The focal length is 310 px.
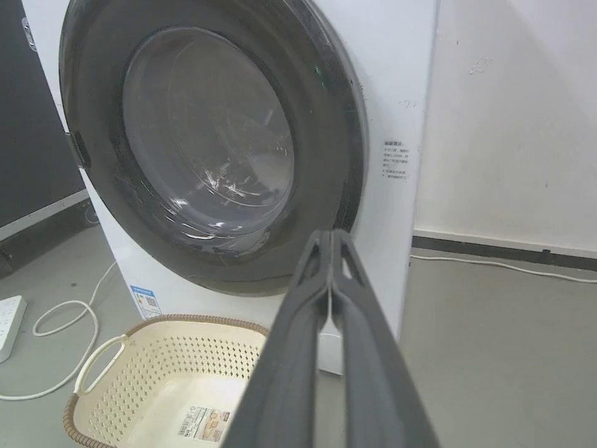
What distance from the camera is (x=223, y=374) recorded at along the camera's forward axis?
25.28 inches

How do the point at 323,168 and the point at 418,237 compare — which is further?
the point at 418,237

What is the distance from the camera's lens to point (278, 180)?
1.614ft

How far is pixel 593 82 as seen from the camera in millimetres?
628

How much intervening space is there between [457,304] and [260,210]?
59.5 centimetres

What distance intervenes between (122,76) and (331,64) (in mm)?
342

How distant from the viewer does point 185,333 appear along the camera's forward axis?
2.048 feet

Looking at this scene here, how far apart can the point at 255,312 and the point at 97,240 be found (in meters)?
0.970

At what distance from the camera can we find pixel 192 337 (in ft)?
2.053

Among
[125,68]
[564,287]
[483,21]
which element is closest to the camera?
[125,68]

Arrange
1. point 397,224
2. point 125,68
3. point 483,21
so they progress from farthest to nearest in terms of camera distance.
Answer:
point 483,21, point 125,68, point 397,224

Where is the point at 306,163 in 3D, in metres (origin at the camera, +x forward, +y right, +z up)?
(0.379, 0.011, 0.075)

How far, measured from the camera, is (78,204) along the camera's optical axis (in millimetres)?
1293

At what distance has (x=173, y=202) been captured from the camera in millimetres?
566

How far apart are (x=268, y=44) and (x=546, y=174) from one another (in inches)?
32.28

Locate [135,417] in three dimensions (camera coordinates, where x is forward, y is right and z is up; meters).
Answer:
(0.584, -0.306, -0.365)

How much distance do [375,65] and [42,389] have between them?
0.899 m

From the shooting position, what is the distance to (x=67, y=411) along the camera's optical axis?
1.505ft

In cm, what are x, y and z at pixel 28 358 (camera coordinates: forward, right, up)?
(75.5, -65.4, -32.4)

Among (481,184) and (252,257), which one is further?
(481,184)

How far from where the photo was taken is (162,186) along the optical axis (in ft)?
1.848

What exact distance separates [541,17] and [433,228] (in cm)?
59.8
